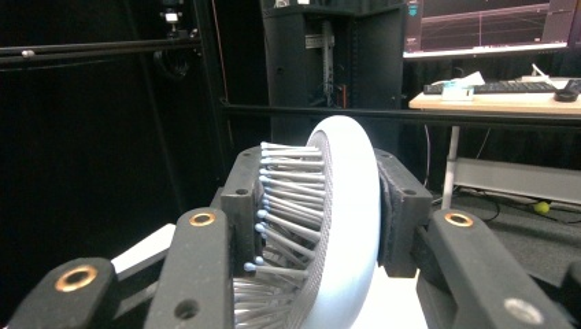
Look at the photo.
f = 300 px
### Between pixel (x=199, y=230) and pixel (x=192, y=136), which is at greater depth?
Pixel (x=192, y=136).

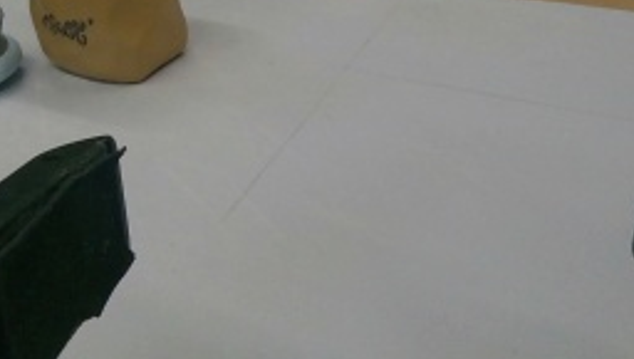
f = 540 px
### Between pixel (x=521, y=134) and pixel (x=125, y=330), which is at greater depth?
Pixel (x=521, y=134).

